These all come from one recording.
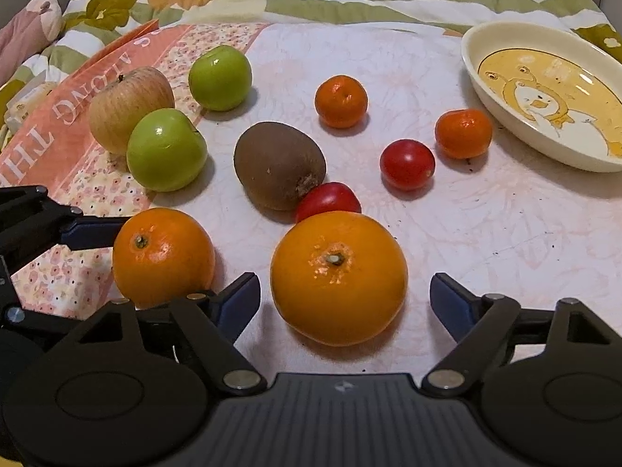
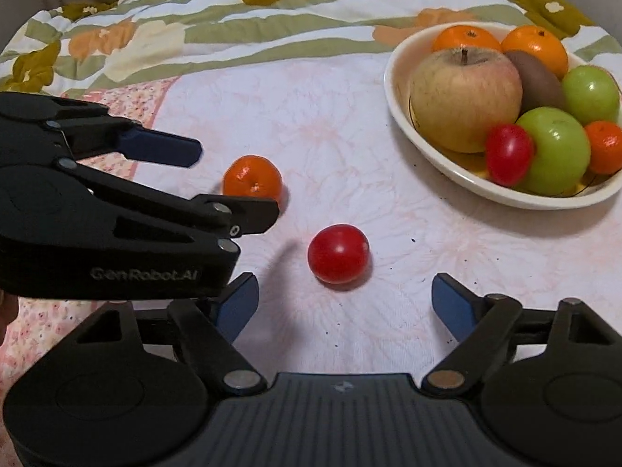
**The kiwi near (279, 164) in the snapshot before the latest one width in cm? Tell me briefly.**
Roughly 4.9 centimeters.

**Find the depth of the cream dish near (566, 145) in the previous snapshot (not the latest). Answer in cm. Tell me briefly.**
About 18.5 centimeters from the camera.

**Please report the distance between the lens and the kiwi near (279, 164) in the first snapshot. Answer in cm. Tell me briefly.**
Close to 18.9 centimeters.

